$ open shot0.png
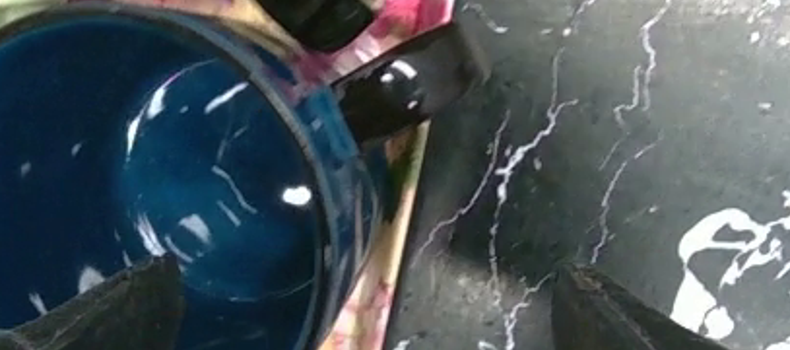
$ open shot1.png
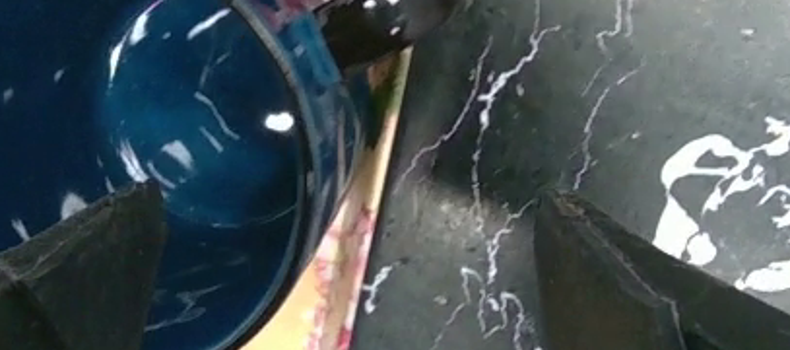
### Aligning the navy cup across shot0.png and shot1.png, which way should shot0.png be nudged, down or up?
Up.

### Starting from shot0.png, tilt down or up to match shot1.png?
Down.

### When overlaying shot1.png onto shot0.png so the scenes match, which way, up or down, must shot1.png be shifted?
Down.

